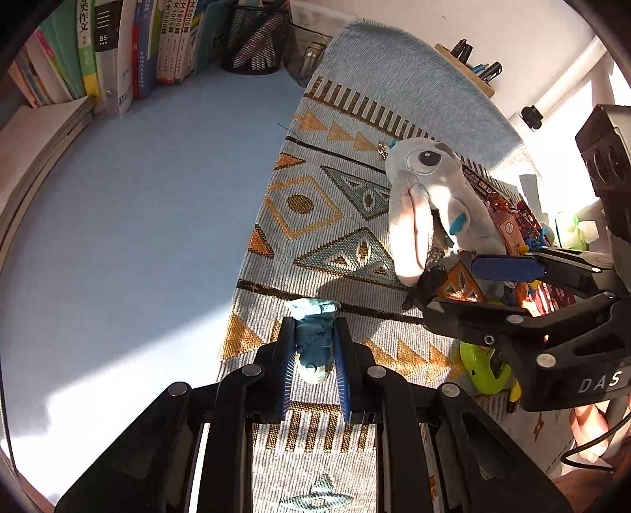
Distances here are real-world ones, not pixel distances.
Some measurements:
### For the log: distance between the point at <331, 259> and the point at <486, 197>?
Approximately 19.4 cm.

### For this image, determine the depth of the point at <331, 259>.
Somewhere near 15.2 cm.

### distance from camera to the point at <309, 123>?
Approximately 19.2 cm.

